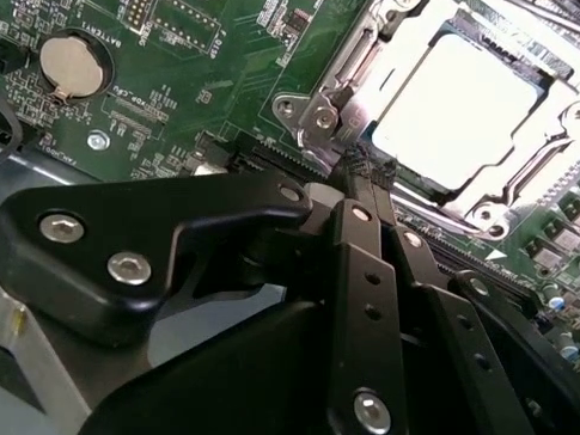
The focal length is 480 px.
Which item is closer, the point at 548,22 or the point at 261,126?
the point at 548,22

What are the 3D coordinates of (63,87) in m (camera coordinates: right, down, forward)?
(-0.074, -0.043, 0.160)

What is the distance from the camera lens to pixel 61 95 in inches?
6.24

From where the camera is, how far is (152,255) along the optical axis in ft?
0.256

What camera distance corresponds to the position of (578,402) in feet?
0.279

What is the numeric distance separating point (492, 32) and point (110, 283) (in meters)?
0.128

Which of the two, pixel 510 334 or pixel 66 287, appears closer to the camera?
pixel 66 287

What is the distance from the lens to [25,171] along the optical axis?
0.173m

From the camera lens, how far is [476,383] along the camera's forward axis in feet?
0.244

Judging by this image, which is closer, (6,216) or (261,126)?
(6,216)

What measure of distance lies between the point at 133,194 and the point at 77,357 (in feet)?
0.103

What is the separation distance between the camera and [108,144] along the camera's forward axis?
17.6 cm

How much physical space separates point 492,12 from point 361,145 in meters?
0.056

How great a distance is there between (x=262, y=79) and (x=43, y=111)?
7.9 cm

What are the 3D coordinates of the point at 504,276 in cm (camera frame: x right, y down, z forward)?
(8.9, 2.5, 19.2)

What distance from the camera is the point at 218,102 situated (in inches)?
6.43

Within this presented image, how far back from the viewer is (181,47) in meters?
0.155
